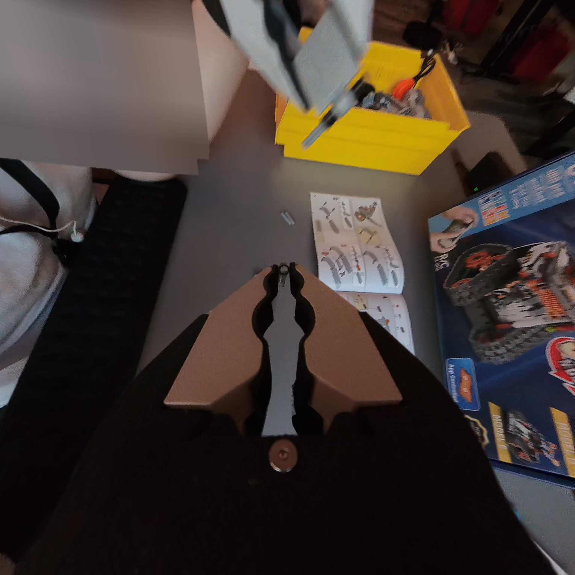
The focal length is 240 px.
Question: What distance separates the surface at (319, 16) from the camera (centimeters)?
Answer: approximately 16.8 centimeters

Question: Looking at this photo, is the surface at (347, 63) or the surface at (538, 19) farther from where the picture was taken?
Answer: the surface at (538, 19)

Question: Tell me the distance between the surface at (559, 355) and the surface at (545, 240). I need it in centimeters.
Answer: approximately 12.0 centimeters

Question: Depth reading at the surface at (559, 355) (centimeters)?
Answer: approximately 21.4 centimeters

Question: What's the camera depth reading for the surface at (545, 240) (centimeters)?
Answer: approximately 25.3 centimeters

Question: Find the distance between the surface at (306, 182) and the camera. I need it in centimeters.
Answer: approximately 41.5 centimeters

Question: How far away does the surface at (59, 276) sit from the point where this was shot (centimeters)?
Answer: approximately 27.8 centimeters

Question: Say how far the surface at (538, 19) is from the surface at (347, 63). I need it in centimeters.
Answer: approximately 328.2 centimeters

